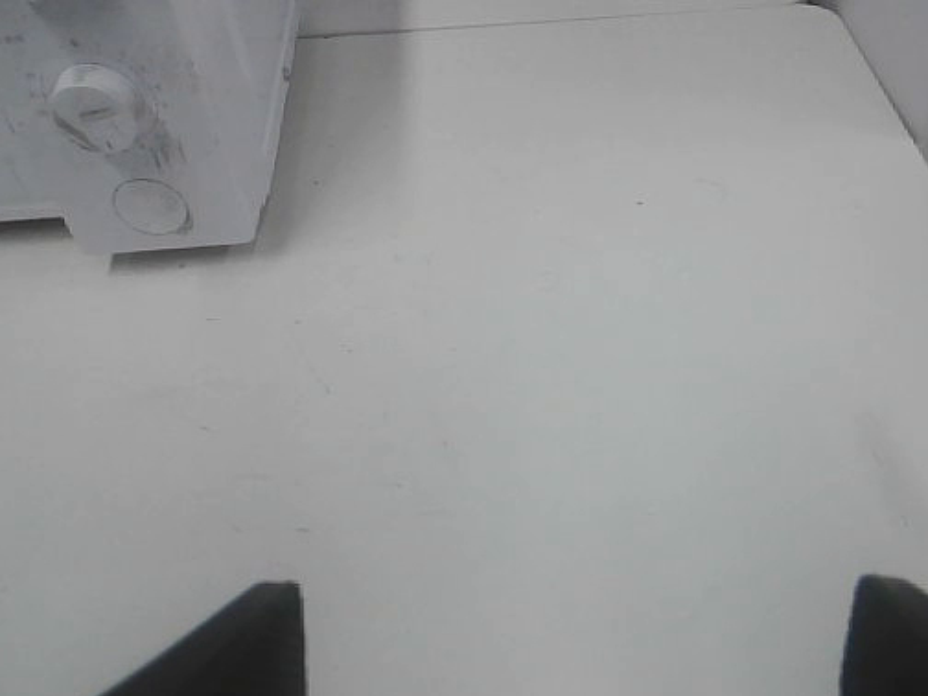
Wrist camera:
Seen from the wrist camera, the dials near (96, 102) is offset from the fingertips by 21 centimeters to the left.
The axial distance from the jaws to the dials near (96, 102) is 34 centimeters.
